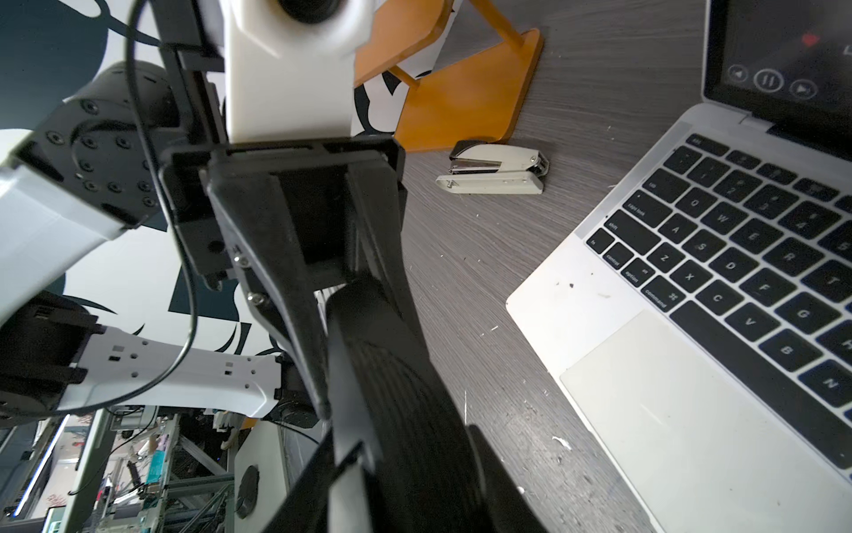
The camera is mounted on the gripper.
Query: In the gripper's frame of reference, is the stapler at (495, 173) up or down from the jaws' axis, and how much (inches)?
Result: up by 1.0 inches
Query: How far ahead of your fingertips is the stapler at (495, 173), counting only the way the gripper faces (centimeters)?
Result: 29.5 centimeters
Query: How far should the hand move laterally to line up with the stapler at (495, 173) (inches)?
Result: right by 3.8 inches
